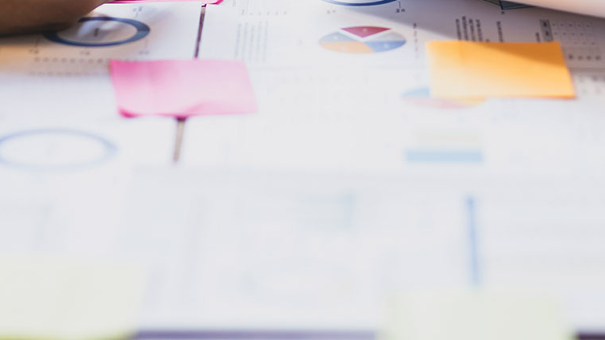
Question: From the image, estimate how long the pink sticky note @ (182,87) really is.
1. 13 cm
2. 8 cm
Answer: 2

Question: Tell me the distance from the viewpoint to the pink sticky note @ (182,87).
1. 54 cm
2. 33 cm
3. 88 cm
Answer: 3

